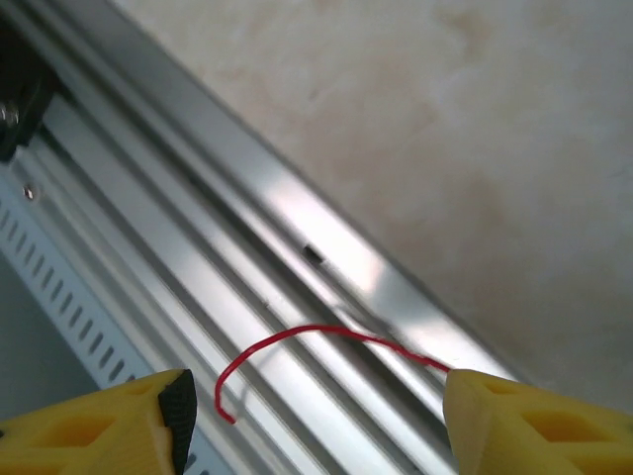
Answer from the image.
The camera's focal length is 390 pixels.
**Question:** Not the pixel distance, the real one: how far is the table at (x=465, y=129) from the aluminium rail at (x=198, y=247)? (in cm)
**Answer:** Somewhere around 13.7 centimeters.

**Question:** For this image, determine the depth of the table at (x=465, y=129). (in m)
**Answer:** It's 0.150 meters away.

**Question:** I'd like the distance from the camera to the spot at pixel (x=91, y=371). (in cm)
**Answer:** Depth: 23.3 centimeters.

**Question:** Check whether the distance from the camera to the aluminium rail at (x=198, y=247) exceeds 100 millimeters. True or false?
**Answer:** True

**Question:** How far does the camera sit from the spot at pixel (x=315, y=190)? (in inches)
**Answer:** The depth is 6.9 inches.

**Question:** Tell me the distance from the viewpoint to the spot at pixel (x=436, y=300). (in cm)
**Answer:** Estimated at 15.7 centimeters.

